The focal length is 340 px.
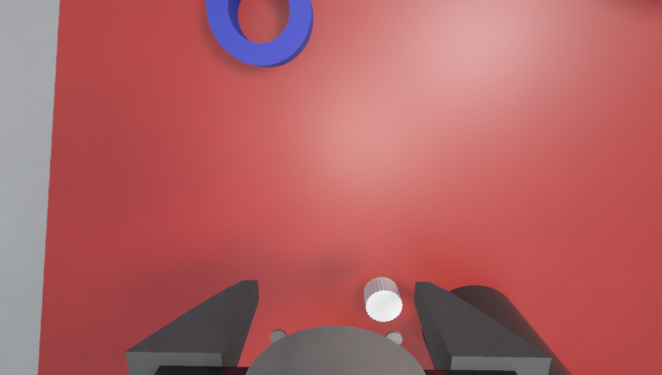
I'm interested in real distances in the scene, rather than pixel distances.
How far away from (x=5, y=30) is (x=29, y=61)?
0.047 metres

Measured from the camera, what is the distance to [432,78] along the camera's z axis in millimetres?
201

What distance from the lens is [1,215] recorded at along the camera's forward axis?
453 mm

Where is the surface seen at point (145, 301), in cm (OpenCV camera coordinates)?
(-13.5, 8.3, 24.6)

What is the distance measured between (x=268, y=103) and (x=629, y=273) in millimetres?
273

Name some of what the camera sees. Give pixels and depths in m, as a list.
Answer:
- cap [382, 299]: 0.225 m

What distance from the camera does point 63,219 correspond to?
22.8 centimetres

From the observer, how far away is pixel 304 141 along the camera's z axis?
8.35 inches

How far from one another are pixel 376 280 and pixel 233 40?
174 mm

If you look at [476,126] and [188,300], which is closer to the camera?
[476,126]

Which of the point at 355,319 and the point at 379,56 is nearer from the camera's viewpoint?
the point at 379,56

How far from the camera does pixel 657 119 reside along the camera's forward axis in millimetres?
207

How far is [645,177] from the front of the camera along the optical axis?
217 mm

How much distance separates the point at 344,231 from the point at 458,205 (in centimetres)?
7.8

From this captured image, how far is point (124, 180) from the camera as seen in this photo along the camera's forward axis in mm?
220

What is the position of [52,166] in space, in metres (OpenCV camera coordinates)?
(-0.179, -0.013, 0.218)

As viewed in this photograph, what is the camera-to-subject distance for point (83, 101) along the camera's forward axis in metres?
0.206

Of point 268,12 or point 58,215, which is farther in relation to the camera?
point 58,215
